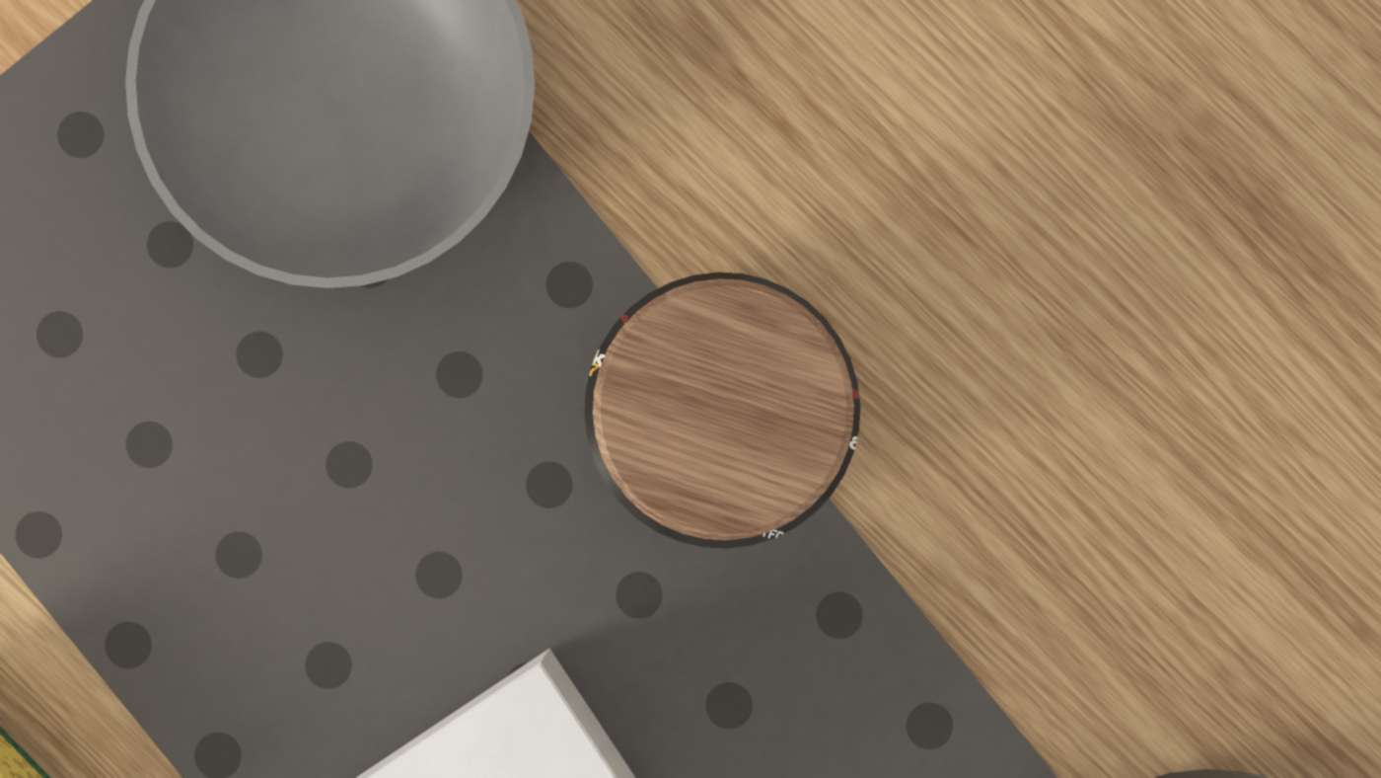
Of the point at (75, 1) and the jar @ (722, 410), the one farther from the camera is the point at (75, 1).
The z-distance from the camera to the point at (237, 187) is 79 centimetres.
The z-distance from the camera to the bowl @ (329, 126) is 80 centimetres.
